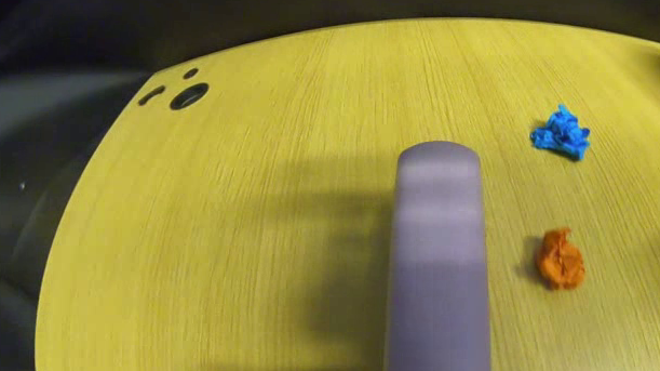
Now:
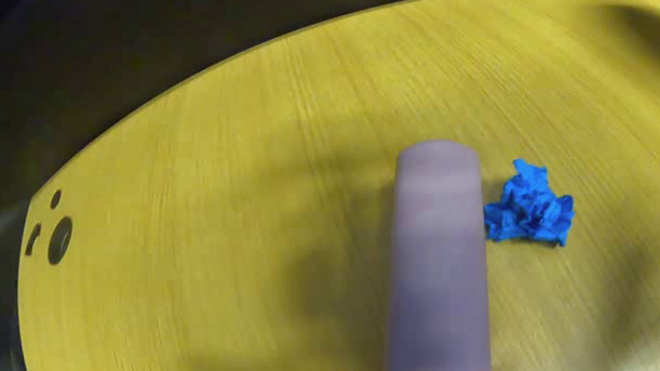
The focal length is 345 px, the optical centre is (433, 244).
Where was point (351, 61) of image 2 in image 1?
[466, 45]
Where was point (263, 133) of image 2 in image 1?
[395, 68]
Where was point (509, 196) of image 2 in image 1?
[549, 127]
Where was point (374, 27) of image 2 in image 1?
[485, 30]
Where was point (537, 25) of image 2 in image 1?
[598, 56]
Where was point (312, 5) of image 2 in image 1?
[446, 4]
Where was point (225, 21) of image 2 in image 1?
out of view
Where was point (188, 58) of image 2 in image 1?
[345, 10]
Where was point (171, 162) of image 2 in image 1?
[315, 68]
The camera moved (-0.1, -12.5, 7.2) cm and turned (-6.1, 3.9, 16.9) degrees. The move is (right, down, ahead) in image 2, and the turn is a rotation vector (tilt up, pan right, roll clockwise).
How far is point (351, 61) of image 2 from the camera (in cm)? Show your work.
Match in image 1: (466, 45)
Lens distortion: too large to triangulate
Depth by eye ≈ 23.5 cm
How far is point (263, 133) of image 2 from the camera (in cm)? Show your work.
Match in image 1: (395, 68)
Lens distortion: too large to triangulate
Depth by eye ≈ 21.2 cm
